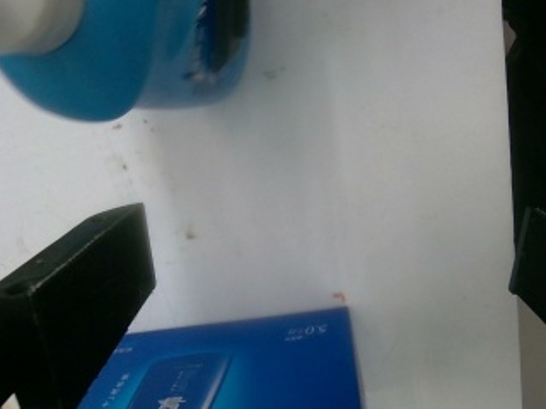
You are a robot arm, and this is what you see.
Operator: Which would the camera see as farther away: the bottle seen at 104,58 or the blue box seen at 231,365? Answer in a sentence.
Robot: Of the bottle seen at 104,58 and the blue box seen at 231,365, the one farther from the camera is the blue box.
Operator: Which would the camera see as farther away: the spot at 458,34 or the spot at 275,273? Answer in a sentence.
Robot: Of the spot at 458,34 and the spot at 275,273, the one farther from the camera is the spot at 275,273.
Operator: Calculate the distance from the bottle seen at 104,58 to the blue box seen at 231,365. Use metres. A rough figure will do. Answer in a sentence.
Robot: Going straight from the bottle seen at 104,58 to the blue box seen at 231,365 covers 0.24 m.
